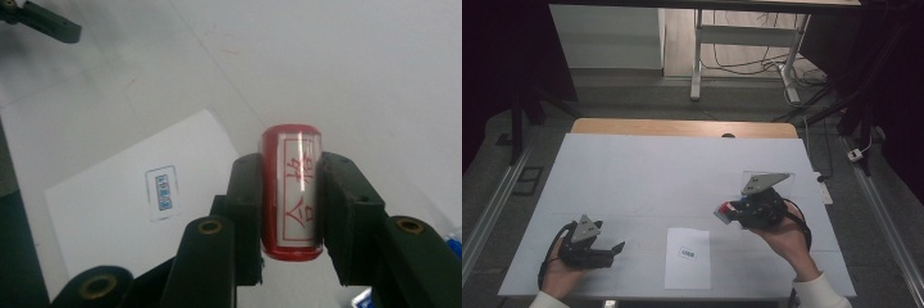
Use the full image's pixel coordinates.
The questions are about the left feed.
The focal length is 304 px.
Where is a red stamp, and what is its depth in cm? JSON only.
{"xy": [291, 196], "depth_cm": 9.5}
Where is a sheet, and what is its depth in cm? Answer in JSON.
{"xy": [130, 204], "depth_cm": 23.4}
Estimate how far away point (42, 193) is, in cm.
24.0
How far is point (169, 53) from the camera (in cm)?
30.9
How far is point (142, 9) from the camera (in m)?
0.341
